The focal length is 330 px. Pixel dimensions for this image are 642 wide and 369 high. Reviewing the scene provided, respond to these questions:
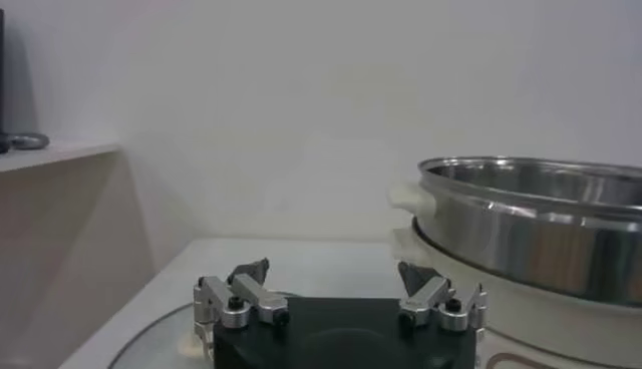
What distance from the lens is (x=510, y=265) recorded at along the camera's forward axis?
27.4cm

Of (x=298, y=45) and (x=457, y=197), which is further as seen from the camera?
(x=298, y=45)

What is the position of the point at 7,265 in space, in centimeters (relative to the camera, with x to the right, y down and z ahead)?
(-76.8, 18.4, 80.5)

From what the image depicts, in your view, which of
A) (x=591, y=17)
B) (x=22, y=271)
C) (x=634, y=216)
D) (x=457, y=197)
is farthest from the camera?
(x=22, y=271)

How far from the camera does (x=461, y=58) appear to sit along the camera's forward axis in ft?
2.210

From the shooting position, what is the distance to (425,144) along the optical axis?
28.12 inches

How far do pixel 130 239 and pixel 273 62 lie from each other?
52.8 centimetres

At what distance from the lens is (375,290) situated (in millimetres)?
534

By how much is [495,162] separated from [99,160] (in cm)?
79.8

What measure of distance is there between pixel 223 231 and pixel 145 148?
250 mm

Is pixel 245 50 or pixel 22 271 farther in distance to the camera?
pixel 22 271

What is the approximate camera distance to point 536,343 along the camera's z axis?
0.893 feet

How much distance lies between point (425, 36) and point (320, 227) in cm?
45.7

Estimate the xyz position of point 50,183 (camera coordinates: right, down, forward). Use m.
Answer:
(-0.623, -0.014, 0.754)

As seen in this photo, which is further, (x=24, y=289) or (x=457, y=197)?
(x=24, y=289)

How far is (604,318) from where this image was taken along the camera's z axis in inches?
9.68

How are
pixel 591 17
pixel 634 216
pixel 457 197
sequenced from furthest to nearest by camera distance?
pixel 591 17
pixel 457 197
pixel 634 216

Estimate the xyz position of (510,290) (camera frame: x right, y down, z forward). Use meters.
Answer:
(0.158, 0.084, 0.274)

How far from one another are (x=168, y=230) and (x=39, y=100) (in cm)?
38.9

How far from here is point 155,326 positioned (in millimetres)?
440

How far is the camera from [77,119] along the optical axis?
2.365 feet

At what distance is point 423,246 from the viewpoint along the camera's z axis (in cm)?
35.2

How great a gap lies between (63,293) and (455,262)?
94.5 centimetres
